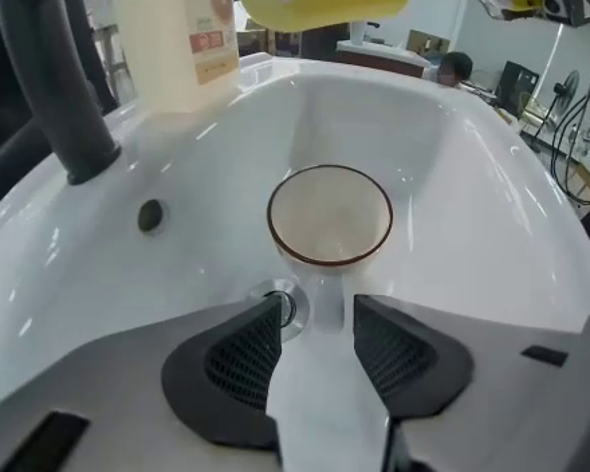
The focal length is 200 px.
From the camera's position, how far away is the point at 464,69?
0.73 m

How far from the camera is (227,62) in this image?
151mm

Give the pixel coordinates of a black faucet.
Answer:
(54, 56)

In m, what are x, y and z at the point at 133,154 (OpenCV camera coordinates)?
(-0.121, -0.054, 0.121)

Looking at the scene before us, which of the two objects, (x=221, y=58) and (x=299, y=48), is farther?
(x=299, y=48)

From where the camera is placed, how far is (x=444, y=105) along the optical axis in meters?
0.19

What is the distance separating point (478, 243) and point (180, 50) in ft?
0.93

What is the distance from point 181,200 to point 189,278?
0.06 m

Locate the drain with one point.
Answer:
[301,311]

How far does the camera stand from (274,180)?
24.8cm

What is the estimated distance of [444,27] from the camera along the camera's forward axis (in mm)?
1358

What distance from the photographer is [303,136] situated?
0.903 ft

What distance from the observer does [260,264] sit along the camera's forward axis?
0.695 ft

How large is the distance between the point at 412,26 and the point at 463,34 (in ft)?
2.65

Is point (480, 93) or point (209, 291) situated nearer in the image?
point (209, 291)

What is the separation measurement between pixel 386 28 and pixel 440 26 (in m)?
0.80

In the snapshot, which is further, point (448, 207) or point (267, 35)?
point (267, 35)

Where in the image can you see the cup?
(330,215)

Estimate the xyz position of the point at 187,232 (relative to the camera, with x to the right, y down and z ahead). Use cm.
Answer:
(-8.4, 0.0, 15.0)

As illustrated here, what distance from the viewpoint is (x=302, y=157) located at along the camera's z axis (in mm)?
284
